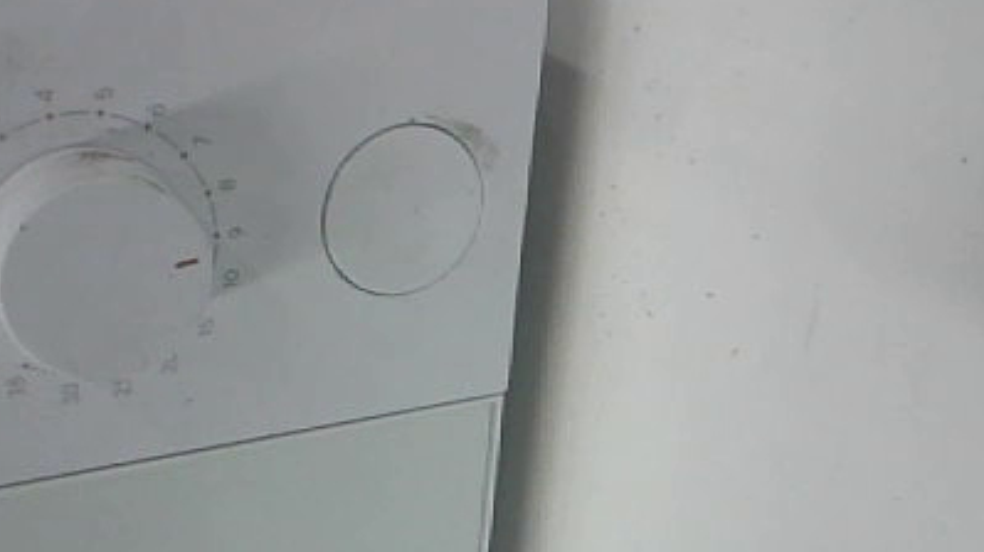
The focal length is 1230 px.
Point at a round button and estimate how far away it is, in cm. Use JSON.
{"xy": [405, 210], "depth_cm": 24.4}
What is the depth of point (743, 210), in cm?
22.0
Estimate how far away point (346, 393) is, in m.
0.260
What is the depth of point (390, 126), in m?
0.234
